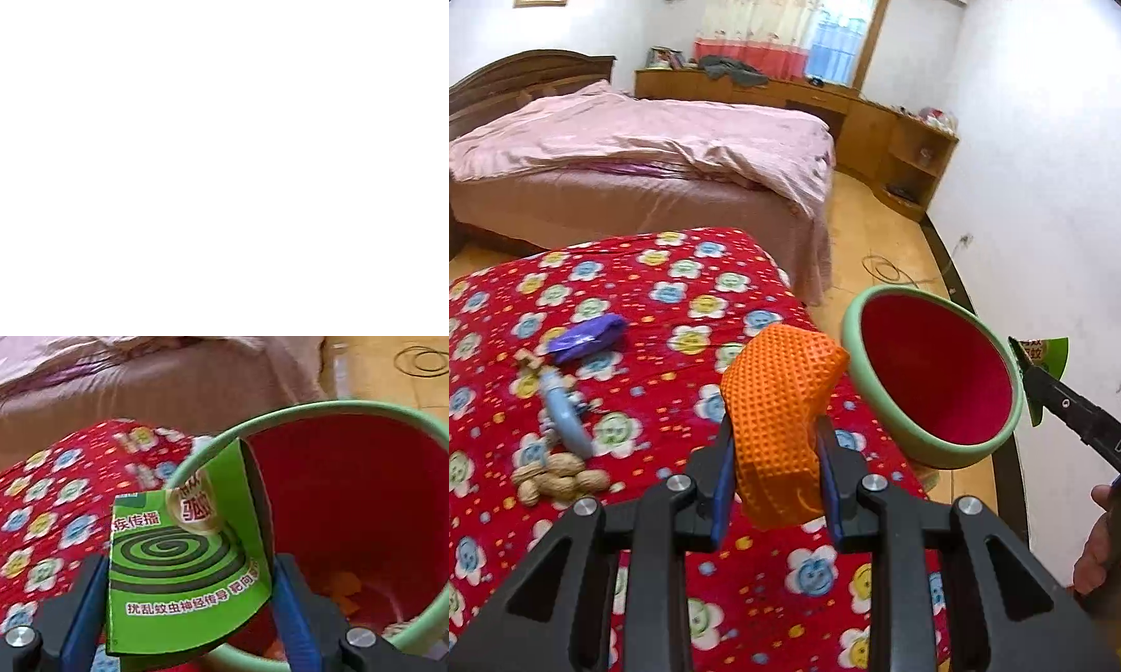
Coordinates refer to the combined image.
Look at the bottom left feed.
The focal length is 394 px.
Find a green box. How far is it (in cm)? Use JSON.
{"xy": [187, 582], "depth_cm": 11.1}
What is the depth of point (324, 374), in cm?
145.7
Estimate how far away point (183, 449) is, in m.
0.556
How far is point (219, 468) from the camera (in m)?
0.123
